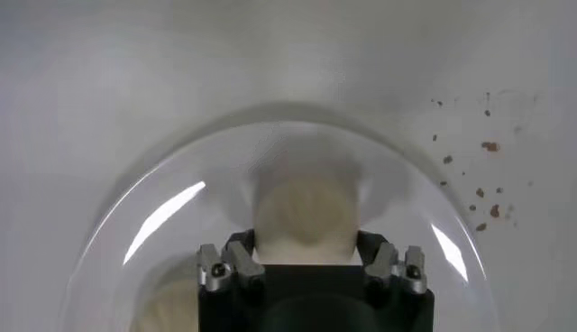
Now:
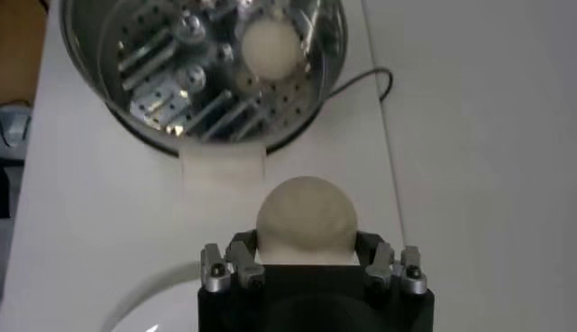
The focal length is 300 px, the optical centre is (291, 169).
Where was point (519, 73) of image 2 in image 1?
out of view
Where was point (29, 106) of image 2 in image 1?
out of view
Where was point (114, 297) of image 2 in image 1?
[126, 152]
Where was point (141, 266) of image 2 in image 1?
[168, 105]
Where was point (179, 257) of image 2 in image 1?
[231, 93]
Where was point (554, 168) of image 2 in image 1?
out of view
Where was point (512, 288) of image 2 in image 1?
out of view
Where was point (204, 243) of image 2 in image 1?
[272, 71]
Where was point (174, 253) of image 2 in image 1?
[222, 87]
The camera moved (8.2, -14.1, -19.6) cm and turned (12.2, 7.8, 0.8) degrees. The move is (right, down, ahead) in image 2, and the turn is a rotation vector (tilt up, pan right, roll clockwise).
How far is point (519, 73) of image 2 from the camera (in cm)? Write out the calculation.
Same point in image 1: out of view, so can't triangulate
Depth by eye ≈ 68.9 cm
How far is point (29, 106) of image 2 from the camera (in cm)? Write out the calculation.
Same point in image 1: out of view, so can't triangulate
Depth by eye ≈ 99.3 cm
